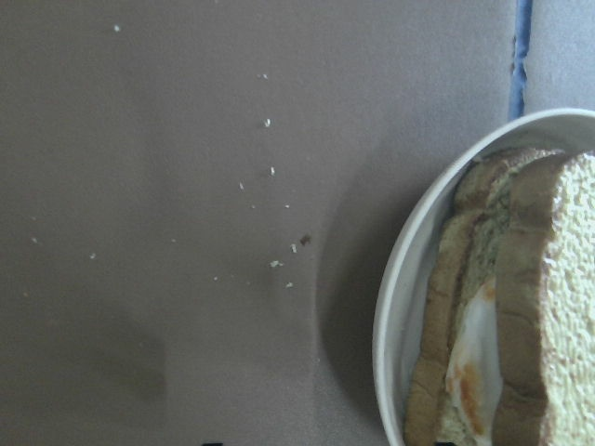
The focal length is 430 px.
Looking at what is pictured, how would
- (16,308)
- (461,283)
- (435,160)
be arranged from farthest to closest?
(435,160) > (461,283) > (16,308)

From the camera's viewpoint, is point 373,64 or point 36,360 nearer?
point 36,360

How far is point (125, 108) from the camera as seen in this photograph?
15.4 cm

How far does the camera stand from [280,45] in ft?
0.565

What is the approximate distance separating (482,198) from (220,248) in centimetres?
11.1

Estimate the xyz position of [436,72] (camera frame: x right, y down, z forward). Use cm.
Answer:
(6.4, -7.1, 19.9)

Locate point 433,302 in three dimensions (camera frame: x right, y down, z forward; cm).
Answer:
(5.9, 3.4, 18.9)

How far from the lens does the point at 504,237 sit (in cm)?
17.2

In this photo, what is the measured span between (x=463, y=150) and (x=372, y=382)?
0.118 meters

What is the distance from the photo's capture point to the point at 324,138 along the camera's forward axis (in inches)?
7.18

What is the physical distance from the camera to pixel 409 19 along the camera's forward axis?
7.55 inches

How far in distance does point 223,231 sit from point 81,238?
51 mm

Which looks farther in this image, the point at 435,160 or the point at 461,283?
the point at 435,160

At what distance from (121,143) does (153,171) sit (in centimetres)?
1.5

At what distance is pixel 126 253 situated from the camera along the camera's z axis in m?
0.159

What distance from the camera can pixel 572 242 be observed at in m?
0.163

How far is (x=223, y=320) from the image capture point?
0.174 meters

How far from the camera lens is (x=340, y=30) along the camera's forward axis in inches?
7.12

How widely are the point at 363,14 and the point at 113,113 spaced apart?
110 millimetres

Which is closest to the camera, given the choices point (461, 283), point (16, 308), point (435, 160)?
point (16, 308)

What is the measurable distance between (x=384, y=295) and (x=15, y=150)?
0.462 feet

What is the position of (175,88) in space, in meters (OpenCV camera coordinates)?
(-0.045, -0.050, 0.159)
